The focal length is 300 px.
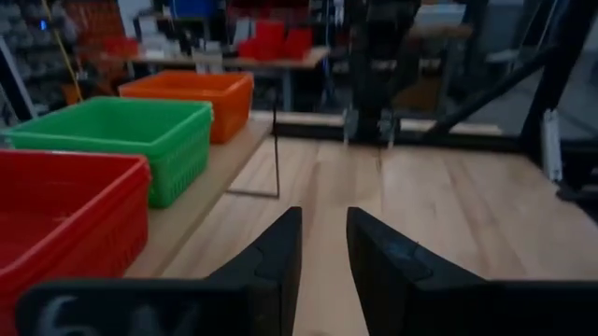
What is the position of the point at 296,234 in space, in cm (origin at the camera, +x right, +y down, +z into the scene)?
(-0.1, 1.7, 8.3)

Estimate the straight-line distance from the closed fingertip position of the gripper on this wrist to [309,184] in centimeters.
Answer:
50.8

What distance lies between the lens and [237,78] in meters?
0.453

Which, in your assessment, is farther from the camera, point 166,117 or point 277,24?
point 277,24

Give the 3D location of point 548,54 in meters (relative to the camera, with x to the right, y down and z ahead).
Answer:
(0.517, -0.243, 0.624)

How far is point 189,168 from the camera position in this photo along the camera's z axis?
31.3 centimetres

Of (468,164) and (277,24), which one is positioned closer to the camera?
(468,164)

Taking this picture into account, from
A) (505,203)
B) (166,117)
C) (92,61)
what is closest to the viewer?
(166,117)

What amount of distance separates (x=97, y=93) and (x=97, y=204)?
4249mm

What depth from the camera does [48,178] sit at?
23.9 centimetres

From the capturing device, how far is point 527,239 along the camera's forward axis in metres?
0.473

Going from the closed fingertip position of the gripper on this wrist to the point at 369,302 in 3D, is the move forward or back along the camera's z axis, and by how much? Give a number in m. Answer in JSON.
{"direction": "back", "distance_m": 0.026}

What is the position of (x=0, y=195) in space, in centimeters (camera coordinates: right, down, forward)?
(-25.5, 2.1, 25.4)

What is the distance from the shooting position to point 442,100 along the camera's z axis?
250.1 centimetres

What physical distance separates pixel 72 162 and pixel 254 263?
234 millimetres

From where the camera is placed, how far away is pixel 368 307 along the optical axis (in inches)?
3.32

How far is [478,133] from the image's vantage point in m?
0.802

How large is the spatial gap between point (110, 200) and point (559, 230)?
629mm

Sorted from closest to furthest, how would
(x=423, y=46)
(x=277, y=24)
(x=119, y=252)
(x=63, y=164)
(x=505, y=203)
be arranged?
(x=119, y=252) < (x=63, y=164) < (x=423, y=46) < (x=505, y=203) < (x=277, y=24)

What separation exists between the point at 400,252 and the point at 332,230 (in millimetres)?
430

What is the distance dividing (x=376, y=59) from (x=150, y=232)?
415 millimetres

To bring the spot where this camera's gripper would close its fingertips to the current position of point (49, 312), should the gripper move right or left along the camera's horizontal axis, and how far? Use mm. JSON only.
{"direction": "left", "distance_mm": 38}

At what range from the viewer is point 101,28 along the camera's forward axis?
4328 mm

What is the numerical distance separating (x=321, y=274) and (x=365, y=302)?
0.343 metres

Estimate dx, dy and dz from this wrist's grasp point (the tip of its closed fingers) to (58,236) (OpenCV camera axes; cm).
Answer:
(-13.1, 1.4, 3.9)

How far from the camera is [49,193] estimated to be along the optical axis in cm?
24.6

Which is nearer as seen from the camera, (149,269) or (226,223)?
(149,269)
